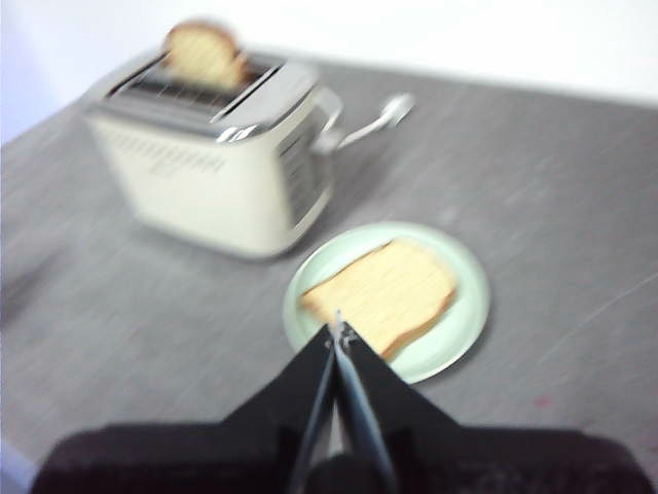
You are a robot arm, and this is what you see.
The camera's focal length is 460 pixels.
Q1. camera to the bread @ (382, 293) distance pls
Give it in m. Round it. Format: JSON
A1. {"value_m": 0.48}

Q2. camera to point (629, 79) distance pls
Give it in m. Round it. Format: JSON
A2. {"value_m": 0.70}

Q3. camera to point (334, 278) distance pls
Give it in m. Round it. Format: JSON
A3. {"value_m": 0.50}

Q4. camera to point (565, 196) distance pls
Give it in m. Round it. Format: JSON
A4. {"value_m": 0.59}

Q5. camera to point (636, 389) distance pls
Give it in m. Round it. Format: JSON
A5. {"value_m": 0.41}

